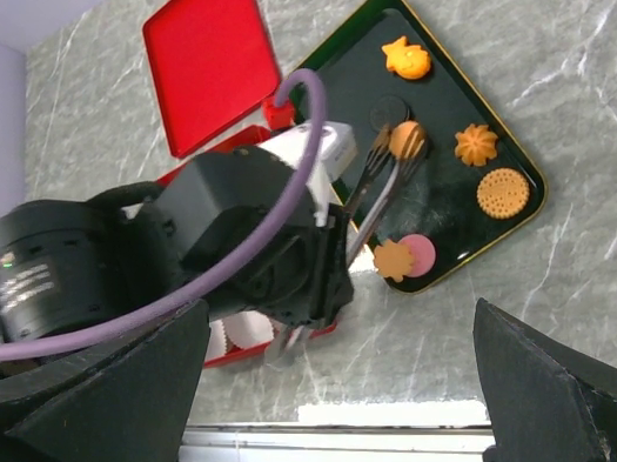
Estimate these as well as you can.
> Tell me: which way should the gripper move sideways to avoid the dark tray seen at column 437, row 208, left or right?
left
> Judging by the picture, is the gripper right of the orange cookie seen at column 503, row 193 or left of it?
left
